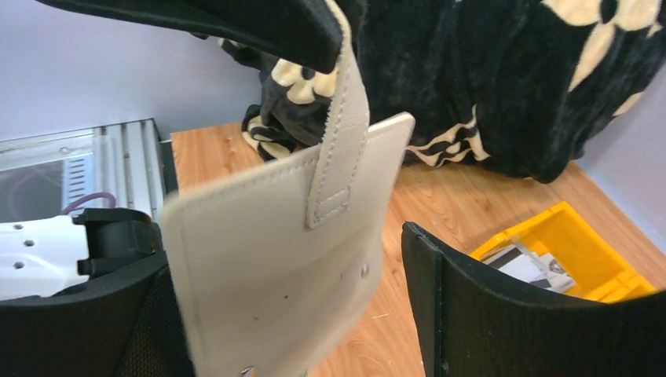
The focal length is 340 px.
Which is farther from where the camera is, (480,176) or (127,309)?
(480,176)

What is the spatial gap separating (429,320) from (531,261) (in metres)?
0.457

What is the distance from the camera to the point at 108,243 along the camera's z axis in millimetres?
295

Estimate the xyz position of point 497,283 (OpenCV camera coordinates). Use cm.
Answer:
(4.1, 2.3, 8.1)

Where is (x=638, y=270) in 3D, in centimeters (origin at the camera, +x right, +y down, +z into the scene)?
(47.6, 13.0, 51.7)

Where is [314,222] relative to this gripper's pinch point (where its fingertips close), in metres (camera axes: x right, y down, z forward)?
(0.001, -0.008, -0.044)

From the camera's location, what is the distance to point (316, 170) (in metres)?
0.094

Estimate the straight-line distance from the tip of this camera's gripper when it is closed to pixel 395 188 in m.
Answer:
0.418

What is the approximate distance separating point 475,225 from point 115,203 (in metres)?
0.535

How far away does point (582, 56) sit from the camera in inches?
16.29

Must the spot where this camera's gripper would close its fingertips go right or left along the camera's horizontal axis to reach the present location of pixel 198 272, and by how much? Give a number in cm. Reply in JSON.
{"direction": "left", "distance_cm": 2.6}

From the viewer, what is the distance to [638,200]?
57.2 centimetres

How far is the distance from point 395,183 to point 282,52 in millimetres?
493

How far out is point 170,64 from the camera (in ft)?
1.665

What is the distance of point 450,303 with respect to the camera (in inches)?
3.62

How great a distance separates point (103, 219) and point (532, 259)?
21.12 inches

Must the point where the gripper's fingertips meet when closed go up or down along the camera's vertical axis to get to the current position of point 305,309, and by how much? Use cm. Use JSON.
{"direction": "down", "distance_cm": 2.7}

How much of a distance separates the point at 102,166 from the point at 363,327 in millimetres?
444

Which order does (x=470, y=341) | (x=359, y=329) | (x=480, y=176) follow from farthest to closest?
(x=480, y=176) > (x=359, y=329) > (x=470, y=341)

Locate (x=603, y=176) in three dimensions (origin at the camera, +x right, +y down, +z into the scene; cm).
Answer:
(50.2, -1.9, 61.3)

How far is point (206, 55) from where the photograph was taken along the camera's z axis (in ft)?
1.693

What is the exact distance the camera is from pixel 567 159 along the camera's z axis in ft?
1.641

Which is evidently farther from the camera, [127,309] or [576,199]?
[576,199]

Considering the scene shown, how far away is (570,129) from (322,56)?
53.8 centimetres

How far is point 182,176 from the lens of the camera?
20.25 inches

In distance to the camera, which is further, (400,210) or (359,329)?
(400,210)

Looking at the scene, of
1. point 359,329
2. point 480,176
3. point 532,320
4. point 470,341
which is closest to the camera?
point 532,320
